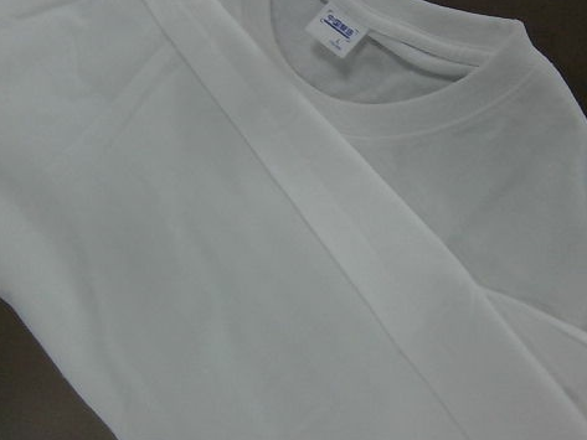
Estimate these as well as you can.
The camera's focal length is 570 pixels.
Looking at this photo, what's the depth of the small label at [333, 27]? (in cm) 32.7 centimeters
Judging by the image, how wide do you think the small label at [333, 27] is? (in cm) 2.8 centimeters
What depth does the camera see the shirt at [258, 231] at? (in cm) 32.2 centimeters
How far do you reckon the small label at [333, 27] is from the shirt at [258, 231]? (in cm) 12.3 centimeters
